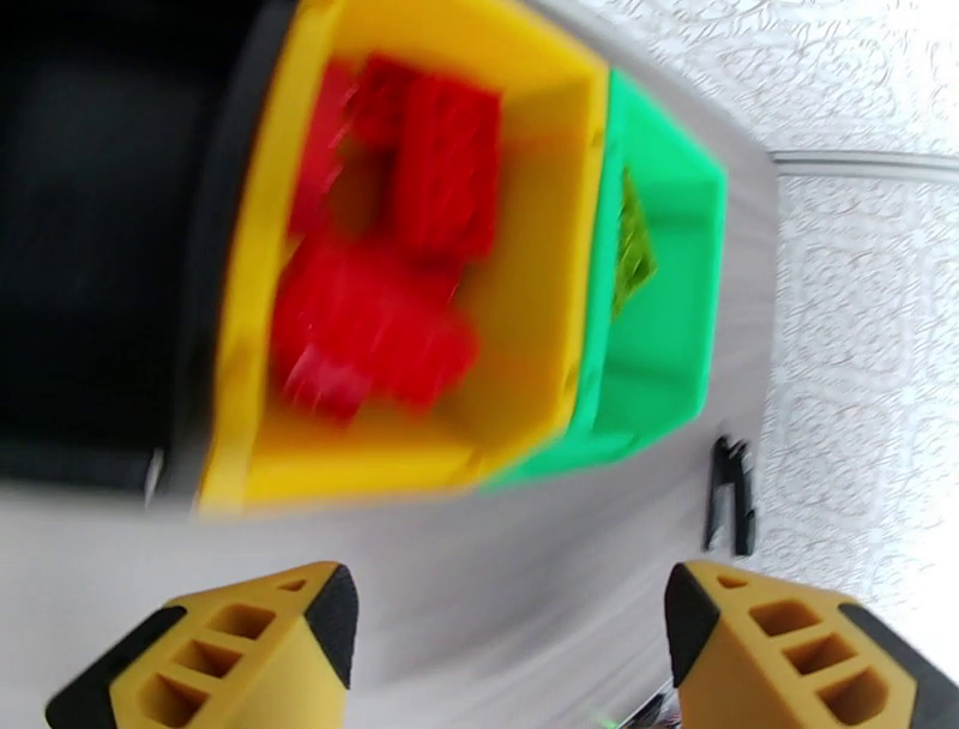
Input: How would you describe where the black bin at 108,241 is, relative to the fingers, on all three gripper axes?
[A] right: 133 mm, then down: 60 mm, then forward: 72 mm
[B] left: 133 mm, then down: 60 mm, then forward: 72 mm
[C] left: 133 mm, then up: 60 mm, then forward: 72 mm
[D] right: 133 mm, then up: 60 mm, then forward: 72 mm
Output: [C] left: 133 mm, then up: 60 mm, then forward: 72 mm
Input: How much further along its pointing direction must the tool tip go to reach the level of the yellow bin at 361,462?
[A] 33 mm
[B] 68 mm
Output: [B] 68 mm
Input: If we only count the gripper's forward direction, how far is the green bin at 664,300 from the fingertips?
[A] 201 mm
[B] 376 mm
[C] 107 mm
Output: [A] 201 mm
Input: lateral delta fingertips to the yellow bin at 361,462
[A] right: 46 mm
[B] left: 46 mm
Output: [B] left: 46 mm
Input: Does aligning the hand with the green bin at 664,300 involve moving right?
[A] No
[B] Yes
Output: [B] Yes
